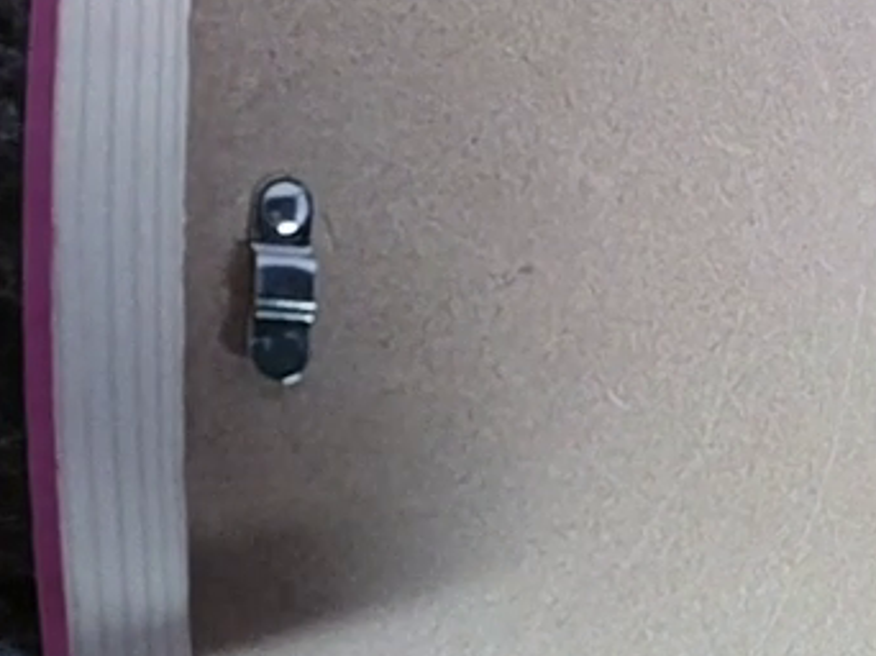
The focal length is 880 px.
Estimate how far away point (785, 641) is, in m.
0.175
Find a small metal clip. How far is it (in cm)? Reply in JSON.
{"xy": [280, 216], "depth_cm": 10.7}
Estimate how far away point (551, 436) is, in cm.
13.1
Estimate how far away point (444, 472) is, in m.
0.123
